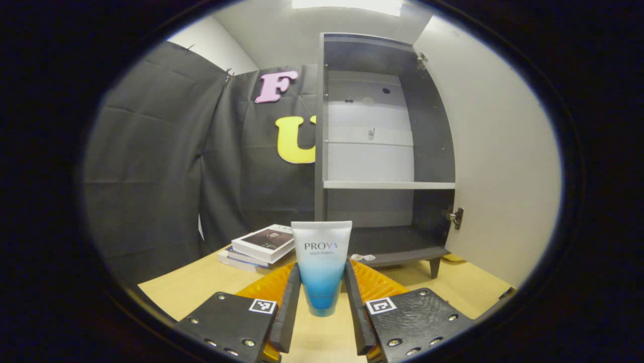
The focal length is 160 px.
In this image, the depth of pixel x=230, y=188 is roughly 89.0 cm.
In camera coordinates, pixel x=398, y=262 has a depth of 32.4 cm.
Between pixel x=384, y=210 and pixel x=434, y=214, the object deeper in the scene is pixel x=384, y=210.
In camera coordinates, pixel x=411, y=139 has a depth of 62.3 cm.
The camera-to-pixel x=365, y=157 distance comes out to 65.1 cm.
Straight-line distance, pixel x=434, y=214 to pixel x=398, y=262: 24.3 cm.
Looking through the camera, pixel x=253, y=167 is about 89.8 cm away.
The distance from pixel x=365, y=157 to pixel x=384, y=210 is 26.3 cm.
